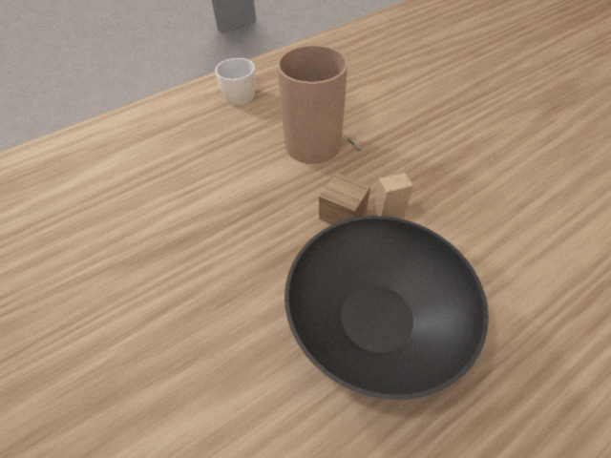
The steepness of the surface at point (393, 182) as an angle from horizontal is 0 degrees.
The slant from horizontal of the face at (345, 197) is 0 degrees.
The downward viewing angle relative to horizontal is 53 degrees.
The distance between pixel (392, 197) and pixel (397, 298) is 9.5 centimeters.
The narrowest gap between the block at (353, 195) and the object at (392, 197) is 1.1 centimeters.
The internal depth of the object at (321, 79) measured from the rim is 10.9 centimeters.
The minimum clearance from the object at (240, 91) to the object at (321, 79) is 8.6 centimeters.
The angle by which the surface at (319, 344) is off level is 44 degrees.
